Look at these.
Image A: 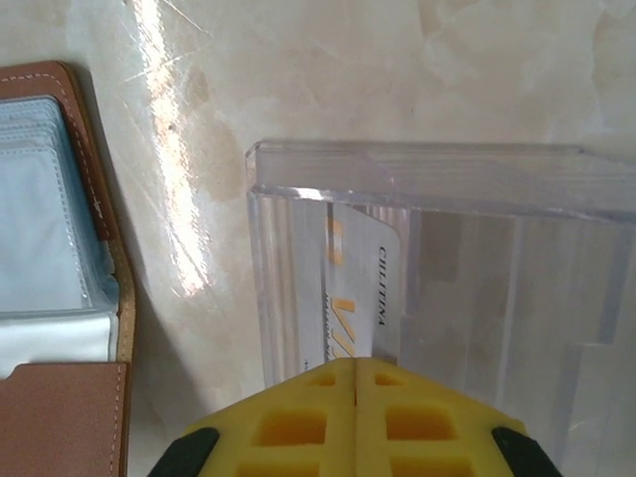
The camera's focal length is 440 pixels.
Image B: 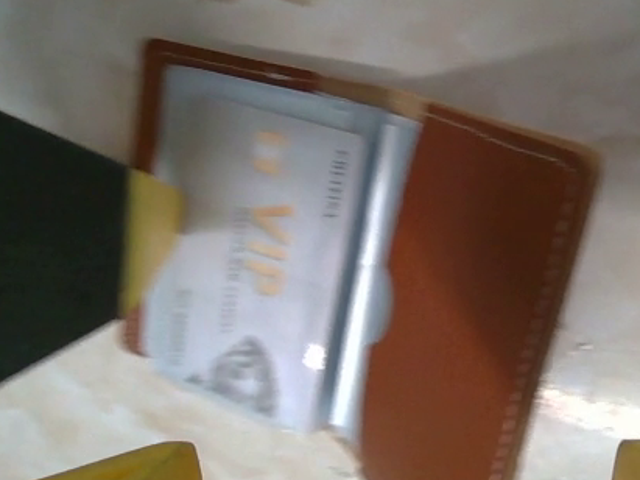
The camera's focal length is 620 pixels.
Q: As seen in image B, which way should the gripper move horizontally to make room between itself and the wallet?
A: left
